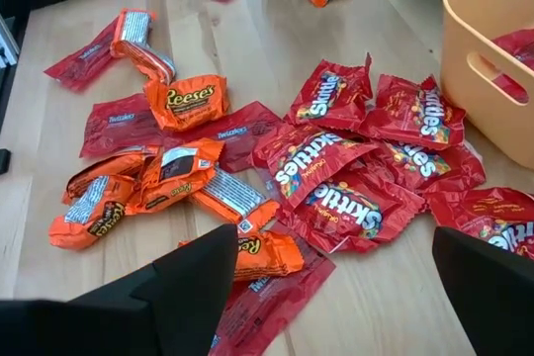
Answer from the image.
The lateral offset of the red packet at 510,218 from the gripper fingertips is one hundred fourteen millimetres to the right.
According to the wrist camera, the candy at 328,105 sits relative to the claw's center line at twenty-two millimetres up.
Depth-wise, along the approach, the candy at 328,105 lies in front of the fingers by one hundred sixty-three millimetres.
